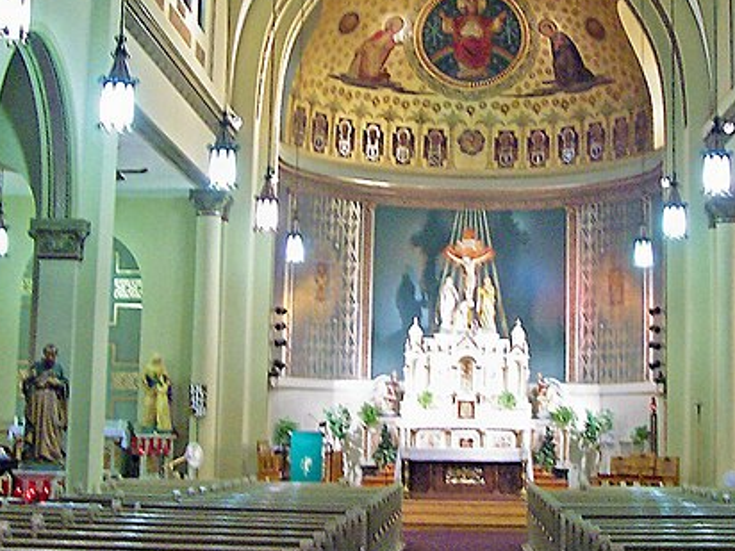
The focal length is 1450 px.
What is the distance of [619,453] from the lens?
30.4 metres

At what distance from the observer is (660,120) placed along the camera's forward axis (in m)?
30.1

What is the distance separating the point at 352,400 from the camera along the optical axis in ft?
103

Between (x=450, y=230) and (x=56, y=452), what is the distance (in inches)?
723

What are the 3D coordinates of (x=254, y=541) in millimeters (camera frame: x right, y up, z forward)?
(-700, -1651, 9214)

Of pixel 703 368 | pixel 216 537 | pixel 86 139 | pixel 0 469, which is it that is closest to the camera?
pixel 216 537

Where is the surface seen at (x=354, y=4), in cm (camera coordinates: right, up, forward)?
(-30, 591, 3147)

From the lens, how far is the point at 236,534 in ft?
31.8

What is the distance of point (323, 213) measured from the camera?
31.4 metres

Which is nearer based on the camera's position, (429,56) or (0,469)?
(0,469)

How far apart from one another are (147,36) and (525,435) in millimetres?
13703

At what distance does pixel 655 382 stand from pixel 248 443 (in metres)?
8.00

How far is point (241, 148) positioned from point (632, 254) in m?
8.89

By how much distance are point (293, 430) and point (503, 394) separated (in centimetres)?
452

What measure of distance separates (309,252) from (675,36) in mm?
9134

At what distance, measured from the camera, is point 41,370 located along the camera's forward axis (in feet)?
50.0

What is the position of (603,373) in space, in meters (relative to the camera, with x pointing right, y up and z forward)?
(5.08, -2.11, 31.10)

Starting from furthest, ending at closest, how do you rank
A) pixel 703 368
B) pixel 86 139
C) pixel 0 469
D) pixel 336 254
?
1. pixel 336 254
2. pixel 703 368
3. pixel 0 469
4. pixel 86 139

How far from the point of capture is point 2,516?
10.7 metres

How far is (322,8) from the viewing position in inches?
1216

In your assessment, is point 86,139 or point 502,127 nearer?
point 86,139

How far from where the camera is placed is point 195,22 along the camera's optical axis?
931 inches
